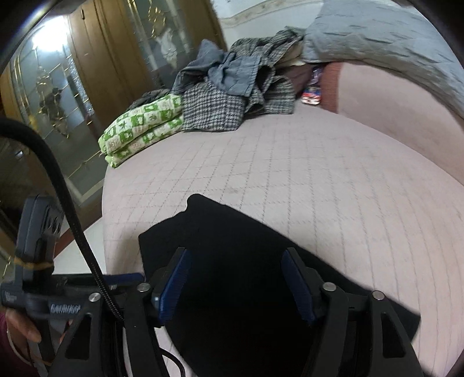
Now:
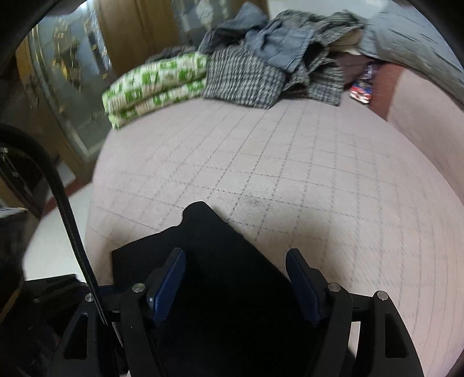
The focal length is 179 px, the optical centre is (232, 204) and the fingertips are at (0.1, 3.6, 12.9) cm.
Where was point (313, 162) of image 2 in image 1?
[273, 158]
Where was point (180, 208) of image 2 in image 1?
[183, 205]
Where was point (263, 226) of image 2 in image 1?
[242, 203]
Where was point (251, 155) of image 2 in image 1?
[228, 164]
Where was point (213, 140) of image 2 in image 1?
[198, 160]
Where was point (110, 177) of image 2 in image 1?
[121, 200]
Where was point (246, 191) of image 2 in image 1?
[227, 186]
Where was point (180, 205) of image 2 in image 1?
[183, 204]
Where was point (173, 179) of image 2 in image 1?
[174, 191]
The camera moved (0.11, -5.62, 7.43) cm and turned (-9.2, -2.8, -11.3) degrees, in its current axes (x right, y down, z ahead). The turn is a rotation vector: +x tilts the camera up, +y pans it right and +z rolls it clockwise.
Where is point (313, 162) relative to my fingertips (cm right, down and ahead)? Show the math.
In image 1: (273, 158)
Lens distortion: small
Without the rotation = (273, 158) rotated by (9.2, 2.8, 11.3) degrees = (297, 136)
Disparity in y = 136 - 162 = -26 px
Pixels from centre = 136 - 204 = -68 px
Depth = (focal length * move down - pixels from centre * move ahead) / disparity = (179 * (-5.62) - (-68) * 7.43) / (-26) = (-1005.98 - (-505.24)) / (-26) = -500.74 / (-26) = 19.3 cm
Right of the camera ~ 9.7 cm
Down from the camera ~ -4.9 cm
From the fingertips = (right, down, depth) - fingertips = (9.7, -4.9, 19.3) - (0.1, 3.6, 12.9) = (9.6, -8.5, 6.4) cm
Between the fingers? no
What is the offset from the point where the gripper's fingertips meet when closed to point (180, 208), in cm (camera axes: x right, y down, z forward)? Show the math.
In image 1: (183, 205)
Lens distortion: small
Without the rotation = (183, 205) rotated by (9.2, 2.8, 11.3) degrees = (195, 168)
Disparity in y = 168 - 208 = -40 px
Pixels from centre = 168 - 204 = -36 px
Depth = (focal length * move down - pixels from centre * move ahead) / disparity = (179 * (-5.62) - (-36) * 7.43) / (-40) = (-1005.98 - (-267.48)) / (-40) = -738.5 / (-40) = 18.5 cm
Right of the camera = (x - centre x) * depth / focal length = (180 - 232) * 18.5 / 179 = -5.4 cm
Down from the camera = (y - centre y) * depth / focal length = (208 - 204) * 18.5 / 179 = 0.4 cm
From the fingertips = (right, down, depth) - fingertips = (-5.4, 0.4, 18.5) - (0.1, 3.6, 12.9) = (-5.5, -3.2, 5.6) cm
Between the fingers? no
